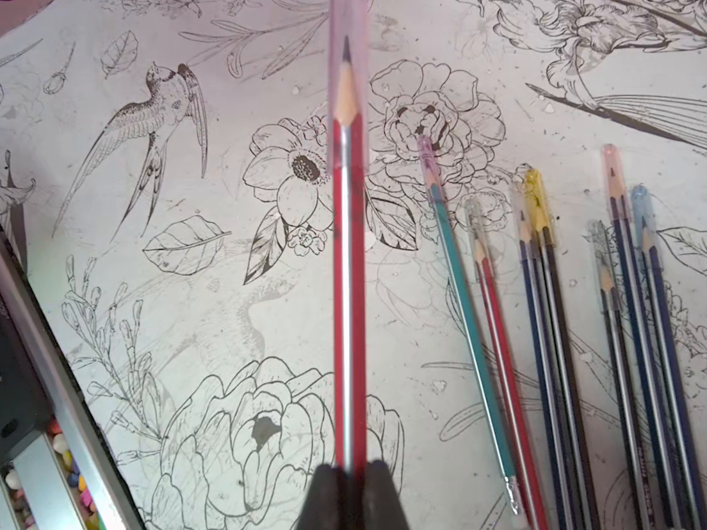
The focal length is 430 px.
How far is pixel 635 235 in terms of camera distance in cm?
23.8

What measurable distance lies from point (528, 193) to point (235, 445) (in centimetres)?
21.1

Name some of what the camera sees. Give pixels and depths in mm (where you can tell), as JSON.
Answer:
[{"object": "clear pinkish cover", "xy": [346, 32]}, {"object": "pencils", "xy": [567, 365], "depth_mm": 218}]

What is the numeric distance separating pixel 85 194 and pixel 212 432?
191 millimetres

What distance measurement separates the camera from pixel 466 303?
23.6 cm

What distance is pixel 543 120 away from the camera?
0.901 feet

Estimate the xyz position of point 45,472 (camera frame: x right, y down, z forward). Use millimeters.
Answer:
(-169, 106, 240)

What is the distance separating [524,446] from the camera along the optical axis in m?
0.210

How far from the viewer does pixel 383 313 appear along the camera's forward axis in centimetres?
24.5

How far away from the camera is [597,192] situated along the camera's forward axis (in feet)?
0.829

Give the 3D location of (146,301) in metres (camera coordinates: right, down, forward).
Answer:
(-0.130, 0.020, 0.271)

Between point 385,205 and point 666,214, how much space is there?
0.518ft

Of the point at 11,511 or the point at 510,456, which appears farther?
the point at 11,511

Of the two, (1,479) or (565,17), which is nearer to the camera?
(1,479)

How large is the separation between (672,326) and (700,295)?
2.3 cm

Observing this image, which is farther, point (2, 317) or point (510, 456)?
point (2, 317)

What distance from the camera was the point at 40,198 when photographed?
1.028 feet

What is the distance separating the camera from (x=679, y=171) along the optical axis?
0.819 ft
